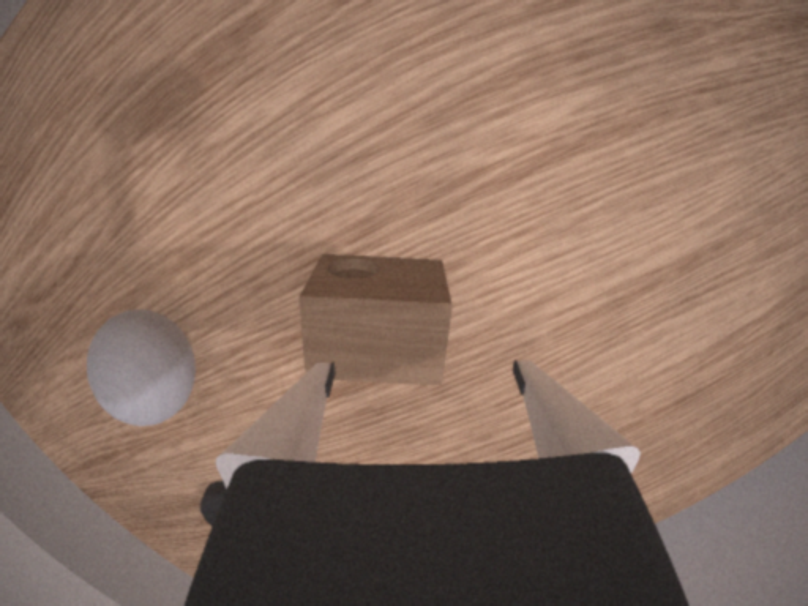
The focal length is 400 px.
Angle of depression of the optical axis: 63°
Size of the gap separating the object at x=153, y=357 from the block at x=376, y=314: 8.0 cm
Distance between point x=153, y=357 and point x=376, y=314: 12.7 cm
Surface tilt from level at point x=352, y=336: 0°
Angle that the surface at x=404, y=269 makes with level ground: 90°
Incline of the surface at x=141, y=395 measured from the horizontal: 35°
